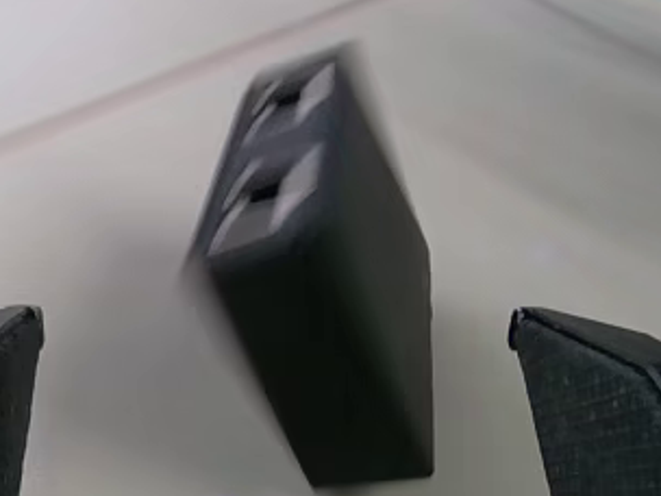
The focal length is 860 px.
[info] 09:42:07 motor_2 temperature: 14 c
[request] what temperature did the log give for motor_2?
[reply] 14 c
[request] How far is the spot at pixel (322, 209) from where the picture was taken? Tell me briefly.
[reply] I'd say 4.2 inches.
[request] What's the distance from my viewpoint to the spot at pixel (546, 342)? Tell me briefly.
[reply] Roughly 4.0 inches from the viewpoint.
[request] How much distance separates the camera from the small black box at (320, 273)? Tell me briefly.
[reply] The camera is 4.1 inches from the small black box at (320, 273).
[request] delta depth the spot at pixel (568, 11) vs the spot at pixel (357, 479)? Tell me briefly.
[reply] 5.8 inches behind.
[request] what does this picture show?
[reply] it shows a blurry dark block with silvery metal bits on top, between two gripper fingers over a light surface.
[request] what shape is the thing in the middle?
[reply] it's a rectangular block.
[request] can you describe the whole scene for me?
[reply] a dark block-like object with two openings on its top face is standing on or held above a pale surface, and it's a bit blurred. parts of two dark gripper fingers show at the left and right edges. faint lines run across the pale background.
